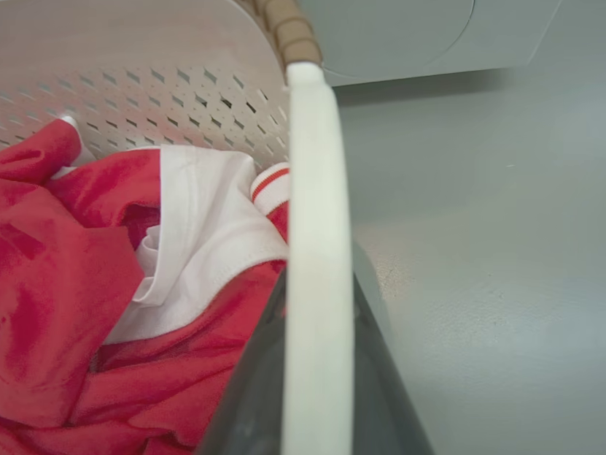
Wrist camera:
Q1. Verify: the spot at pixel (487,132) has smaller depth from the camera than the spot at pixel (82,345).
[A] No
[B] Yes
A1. [A] No

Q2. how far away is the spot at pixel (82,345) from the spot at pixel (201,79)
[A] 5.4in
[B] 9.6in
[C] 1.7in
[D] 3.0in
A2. [A] 5.4in

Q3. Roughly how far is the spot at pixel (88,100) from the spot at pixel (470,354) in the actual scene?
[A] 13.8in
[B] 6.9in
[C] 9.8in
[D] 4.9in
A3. [C] 9.8in

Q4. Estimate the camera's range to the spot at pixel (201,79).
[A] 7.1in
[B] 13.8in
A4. [A] 7.1in

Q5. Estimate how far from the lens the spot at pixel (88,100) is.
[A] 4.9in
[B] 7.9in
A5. [B] 7.9in

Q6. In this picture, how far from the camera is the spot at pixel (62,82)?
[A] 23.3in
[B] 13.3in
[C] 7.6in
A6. [C] 7.6in

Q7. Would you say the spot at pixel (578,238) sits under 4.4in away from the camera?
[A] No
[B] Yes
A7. [A] No

